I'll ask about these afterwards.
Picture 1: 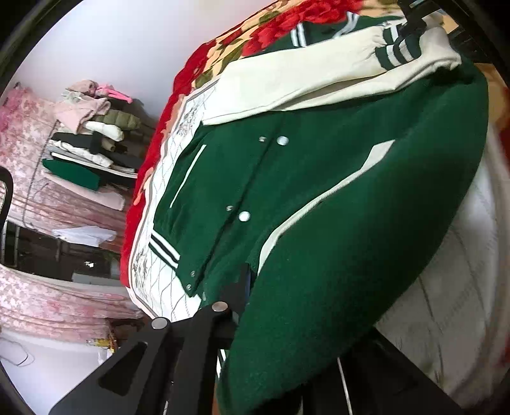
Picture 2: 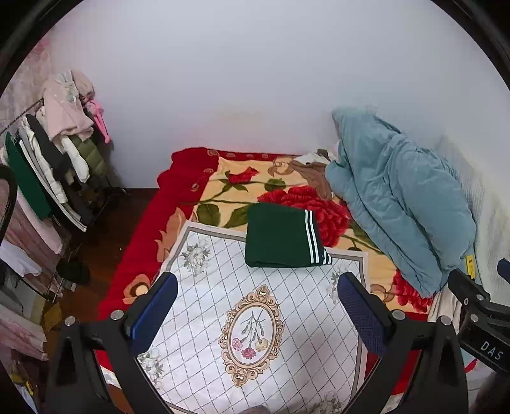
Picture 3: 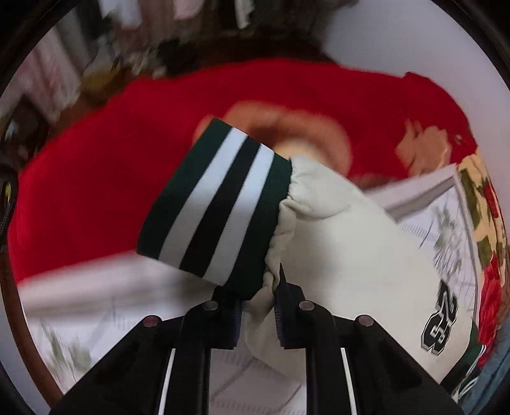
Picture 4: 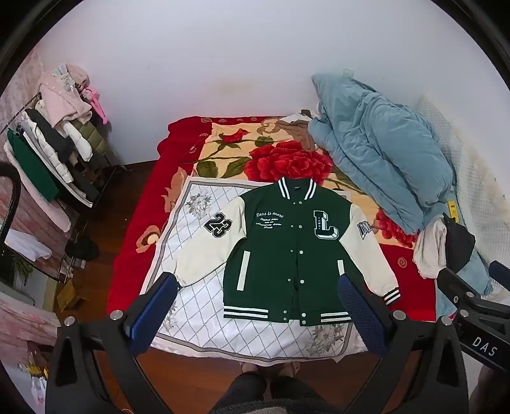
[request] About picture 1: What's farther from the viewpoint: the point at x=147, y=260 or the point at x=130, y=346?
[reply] point at x=147, y=260
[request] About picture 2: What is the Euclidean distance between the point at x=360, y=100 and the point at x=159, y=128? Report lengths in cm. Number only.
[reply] 138.3
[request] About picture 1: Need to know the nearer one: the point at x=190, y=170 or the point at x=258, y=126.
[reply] point at x=258, y=126
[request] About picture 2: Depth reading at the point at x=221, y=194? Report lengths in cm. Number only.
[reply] 103.5
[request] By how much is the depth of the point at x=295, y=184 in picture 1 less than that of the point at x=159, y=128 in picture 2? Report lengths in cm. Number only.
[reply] 99.2
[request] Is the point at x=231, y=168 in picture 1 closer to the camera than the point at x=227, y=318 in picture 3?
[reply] no
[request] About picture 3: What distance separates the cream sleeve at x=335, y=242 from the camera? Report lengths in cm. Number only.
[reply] 12.4
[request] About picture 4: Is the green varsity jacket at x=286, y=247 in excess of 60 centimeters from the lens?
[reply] yes
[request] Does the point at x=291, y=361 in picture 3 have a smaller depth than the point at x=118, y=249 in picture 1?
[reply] yes
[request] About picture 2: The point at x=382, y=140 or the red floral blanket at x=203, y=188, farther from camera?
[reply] red floral blanket at x=203, y=188
